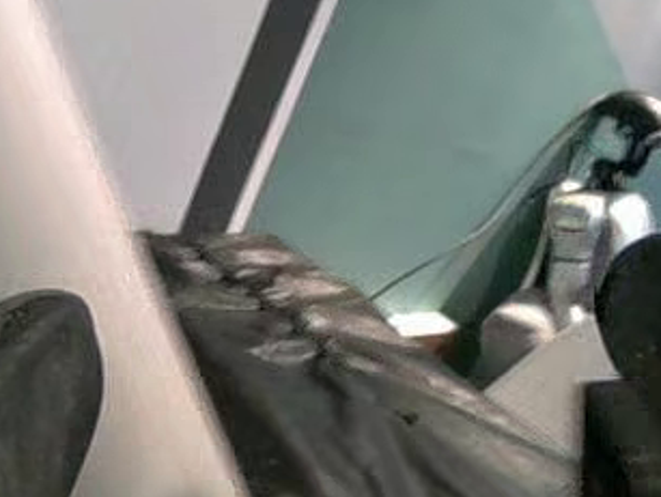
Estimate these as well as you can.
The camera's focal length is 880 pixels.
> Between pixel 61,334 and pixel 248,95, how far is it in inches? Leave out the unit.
21.1
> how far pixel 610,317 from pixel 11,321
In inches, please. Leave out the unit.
2.7
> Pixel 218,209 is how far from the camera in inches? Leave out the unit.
25.2
